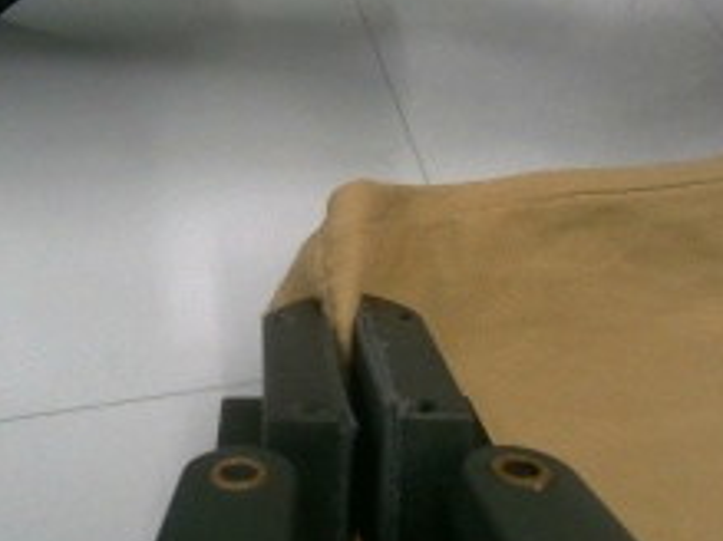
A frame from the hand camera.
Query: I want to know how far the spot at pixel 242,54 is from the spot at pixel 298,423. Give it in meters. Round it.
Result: roughly 0.14 meters
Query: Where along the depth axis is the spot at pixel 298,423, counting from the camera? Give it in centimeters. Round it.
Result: roughly 8 centimeters
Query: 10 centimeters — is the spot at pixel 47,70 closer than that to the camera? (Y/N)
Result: N
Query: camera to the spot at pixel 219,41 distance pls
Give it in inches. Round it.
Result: roughly 8 inches
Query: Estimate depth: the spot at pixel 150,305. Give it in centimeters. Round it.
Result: roughly 15 centimeters
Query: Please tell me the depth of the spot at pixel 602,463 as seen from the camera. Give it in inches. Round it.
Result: roughly 5 inches
